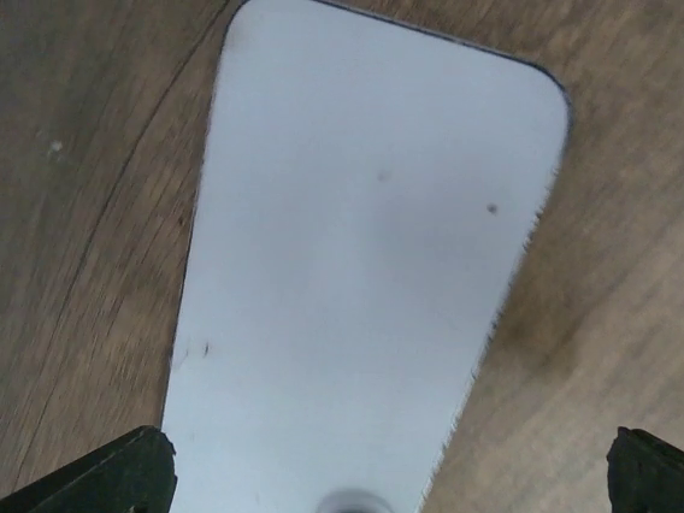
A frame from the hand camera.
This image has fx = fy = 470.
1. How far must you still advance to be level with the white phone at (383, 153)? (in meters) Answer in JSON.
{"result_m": 0.027}
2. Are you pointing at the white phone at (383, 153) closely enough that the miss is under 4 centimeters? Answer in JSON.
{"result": false}
